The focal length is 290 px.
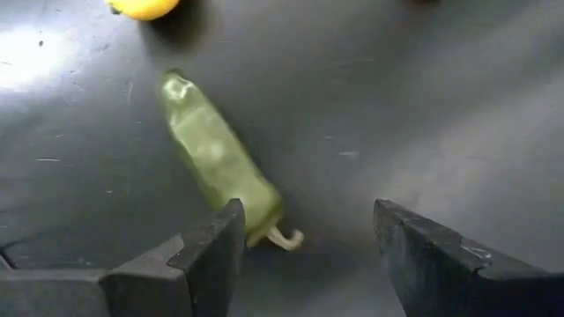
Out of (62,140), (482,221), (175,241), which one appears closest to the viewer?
(175,241)

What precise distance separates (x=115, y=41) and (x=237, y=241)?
7.67 inches

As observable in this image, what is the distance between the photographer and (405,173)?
0.181 meters

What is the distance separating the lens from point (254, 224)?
149 millimetres

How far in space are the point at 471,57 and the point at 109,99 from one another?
25.3cm

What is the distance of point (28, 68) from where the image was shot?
20.7 centimetres

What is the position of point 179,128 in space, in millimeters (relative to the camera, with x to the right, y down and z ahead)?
(-61, -19, 166)

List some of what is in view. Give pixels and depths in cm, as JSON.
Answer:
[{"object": "green cucumber", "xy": [218, 162], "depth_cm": 15.4}]

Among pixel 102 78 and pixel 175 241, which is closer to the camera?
pixel 175 241

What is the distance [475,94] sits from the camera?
189mm

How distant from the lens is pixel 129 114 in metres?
0.196

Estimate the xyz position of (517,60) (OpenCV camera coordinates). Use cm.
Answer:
(15.9, -6.9, 19.3)

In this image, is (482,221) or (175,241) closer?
(175,241)

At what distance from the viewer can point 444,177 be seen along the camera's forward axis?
0.588 ft

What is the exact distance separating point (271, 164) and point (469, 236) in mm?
129

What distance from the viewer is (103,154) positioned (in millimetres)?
192

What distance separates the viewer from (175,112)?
0.171m

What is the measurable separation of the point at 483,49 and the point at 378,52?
0.072 metres
